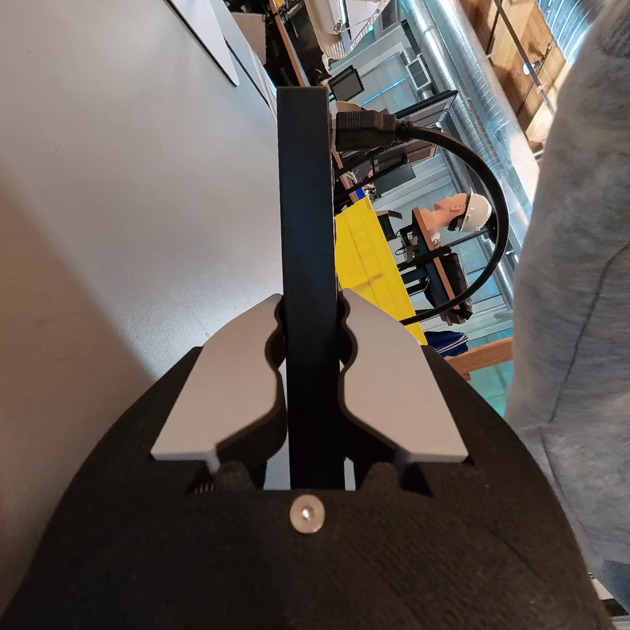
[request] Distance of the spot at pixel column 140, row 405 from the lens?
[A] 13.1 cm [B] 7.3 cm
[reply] B
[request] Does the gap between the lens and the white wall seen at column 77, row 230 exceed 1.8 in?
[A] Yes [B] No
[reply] A
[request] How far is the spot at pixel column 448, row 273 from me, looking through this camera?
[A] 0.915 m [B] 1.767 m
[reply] B
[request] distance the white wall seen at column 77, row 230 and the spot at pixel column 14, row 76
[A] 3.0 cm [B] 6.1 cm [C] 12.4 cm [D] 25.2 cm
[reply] B
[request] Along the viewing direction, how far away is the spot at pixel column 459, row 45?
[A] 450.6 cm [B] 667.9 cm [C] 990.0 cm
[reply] A
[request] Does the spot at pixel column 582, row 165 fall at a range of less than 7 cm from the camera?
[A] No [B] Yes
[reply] A
